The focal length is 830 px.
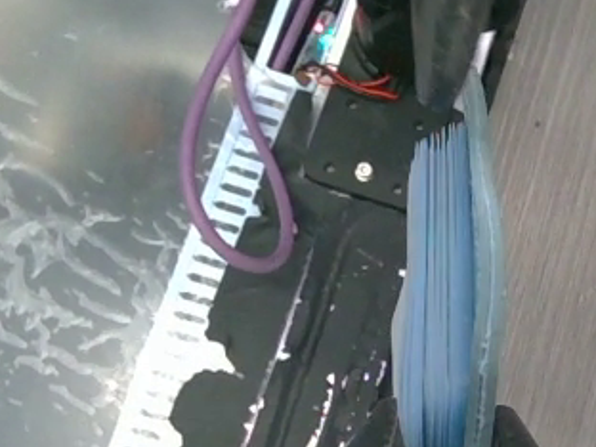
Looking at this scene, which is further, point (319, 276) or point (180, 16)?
point (180, 16)

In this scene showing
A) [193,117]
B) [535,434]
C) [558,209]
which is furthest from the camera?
[193,117]

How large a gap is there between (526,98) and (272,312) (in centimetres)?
19.5

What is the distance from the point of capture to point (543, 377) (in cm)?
44.2

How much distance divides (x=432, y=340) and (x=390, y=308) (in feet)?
1.14

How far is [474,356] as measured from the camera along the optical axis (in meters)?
0.11

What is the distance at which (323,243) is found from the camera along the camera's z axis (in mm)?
473

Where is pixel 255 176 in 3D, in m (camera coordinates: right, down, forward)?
(-0.022, -0.026, 0.488)

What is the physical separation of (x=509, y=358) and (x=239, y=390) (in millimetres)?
149

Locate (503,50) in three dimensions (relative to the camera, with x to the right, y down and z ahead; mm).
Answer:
(124, -104, 498)

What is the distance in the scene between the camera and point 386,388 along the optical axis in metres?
0.45

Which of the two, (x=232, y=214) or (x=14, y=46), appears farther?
(x=14, y=46)

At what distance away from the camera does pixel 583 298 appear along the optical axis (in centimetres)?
45.1

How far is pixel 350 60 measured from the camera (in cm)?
49.2

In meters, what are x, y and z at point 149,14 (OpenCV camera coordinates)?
(-0.082, -0.120, 0.521)

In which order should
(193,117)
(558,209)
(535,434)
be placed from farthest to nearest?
1. (193,117)
2. (558,209)
3. (535,434)

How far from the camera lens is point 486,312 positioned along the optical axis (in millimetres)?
116

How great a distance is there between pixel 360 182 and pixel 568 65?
0.15m

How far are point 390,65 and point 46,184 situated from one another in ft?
0.66

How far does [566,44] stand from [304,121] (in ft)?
0.54

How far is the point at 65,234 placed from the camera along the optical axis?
490 millimetres

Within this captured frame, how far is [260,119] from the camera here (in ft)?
1.63

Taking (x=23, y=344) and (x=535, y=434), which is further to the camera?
(x=23, y=344)
